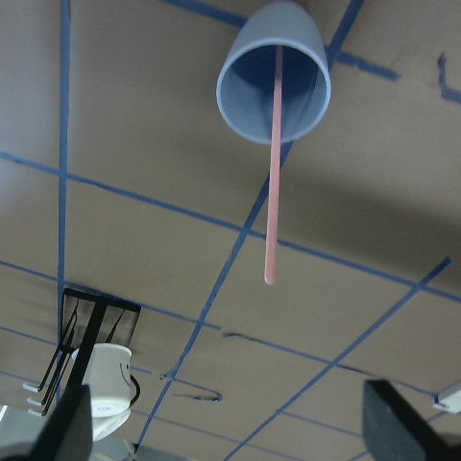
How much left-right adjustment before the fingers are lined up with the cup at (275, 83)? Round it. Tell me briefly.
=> Just about 5 centimetres to the right.
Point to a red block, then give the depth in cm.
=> I can't see the red block here.
